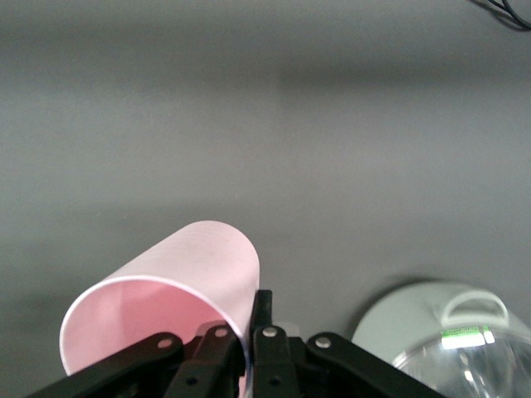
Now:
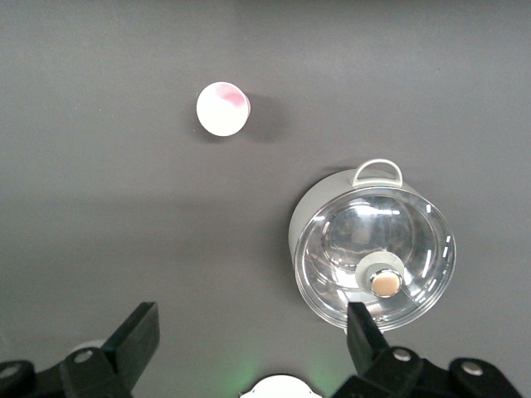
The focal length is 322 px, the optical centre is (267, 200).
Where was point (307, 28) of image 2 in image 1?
[366, 120]
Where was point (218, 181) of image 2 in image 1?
hidden
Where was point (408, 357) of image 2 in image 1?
on the gripper
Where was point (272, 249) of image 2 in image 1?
hidden
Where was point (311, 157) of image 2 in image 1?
[373, 265]
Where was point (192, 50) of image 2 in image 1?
[229, 149]
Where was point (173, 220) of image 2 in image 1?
hidden
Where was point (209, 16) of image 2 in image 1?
[249, 111]
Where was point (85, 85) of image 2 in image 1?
[107, 192]
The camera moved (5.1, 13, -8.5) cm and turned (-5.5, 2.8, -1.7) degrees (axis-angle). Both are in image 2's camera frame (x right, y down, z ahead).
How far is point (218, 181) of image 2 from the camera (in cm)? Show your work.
In image 1: hidden, so can't triangulate
Depth ≈ 57.8 cm
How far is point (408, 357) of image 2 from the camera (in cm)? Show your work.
In image 1: it moves with the camera, so can't triangulate
Depth ≈ 10.1 cm
